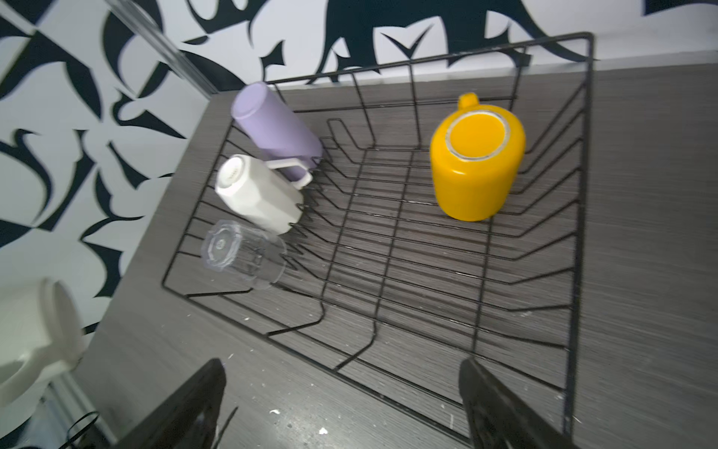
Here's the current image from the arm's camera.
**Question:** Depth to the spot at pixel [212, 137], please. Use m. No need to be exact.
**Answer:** 0.61 metres

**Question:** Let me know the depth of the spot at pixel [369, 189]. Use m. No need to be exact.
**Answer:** 0.39 metres

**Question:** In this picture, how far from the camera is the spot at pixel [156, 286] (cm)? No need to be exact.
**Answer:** 52 centimetres

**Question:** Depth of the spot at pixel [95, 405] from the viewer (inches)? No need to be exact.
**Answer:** 19 inches

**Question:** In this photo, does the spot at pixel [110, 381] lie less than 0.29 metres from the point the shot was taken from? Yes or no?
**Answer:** no

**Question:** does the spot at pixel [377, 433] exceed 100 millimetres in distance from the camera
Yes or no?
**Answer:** yes

